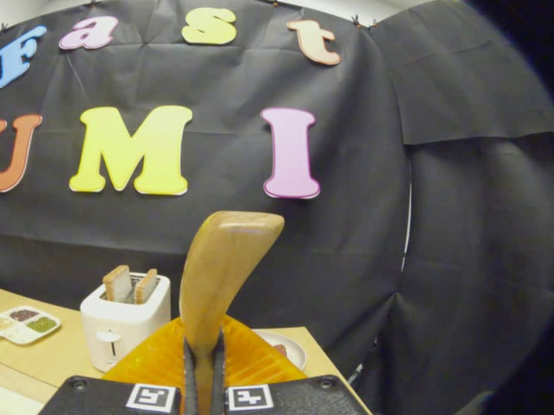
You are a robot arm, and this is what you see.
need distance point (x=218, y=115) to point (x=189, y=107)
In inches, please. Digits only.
3.5
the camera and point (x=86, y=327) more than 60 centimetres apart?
no
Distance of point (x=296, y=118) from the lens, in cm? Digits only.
70.6
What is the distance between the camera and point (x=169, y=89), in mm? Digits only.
627
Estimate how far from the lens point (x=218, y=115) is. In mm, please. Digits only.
662
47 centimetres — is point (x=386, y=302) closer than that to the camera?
no
